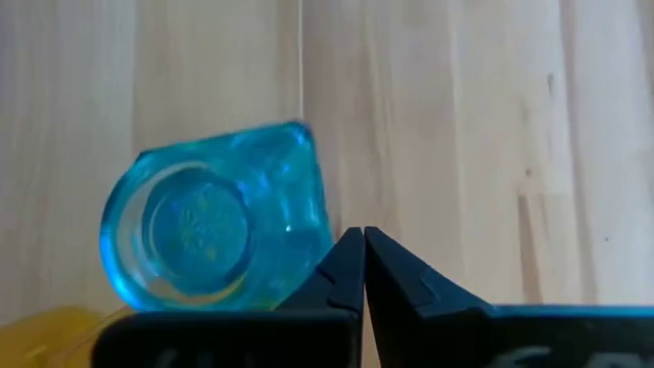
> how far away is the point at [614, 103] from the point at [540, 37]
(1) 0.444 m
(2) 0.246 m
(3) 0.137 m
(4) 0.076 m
(4) 0.076 m
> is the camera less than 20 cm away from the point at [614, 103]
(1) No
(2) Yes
(1) No
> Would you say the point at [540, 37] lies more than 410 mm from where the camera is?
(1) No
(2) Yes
(1) No
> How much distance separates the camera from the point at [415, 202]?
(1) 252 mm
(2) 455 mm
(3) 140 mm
(1) 252 mm
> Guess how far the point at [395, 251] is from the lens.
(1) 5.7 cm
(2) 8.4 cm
(2) 8.4 cm
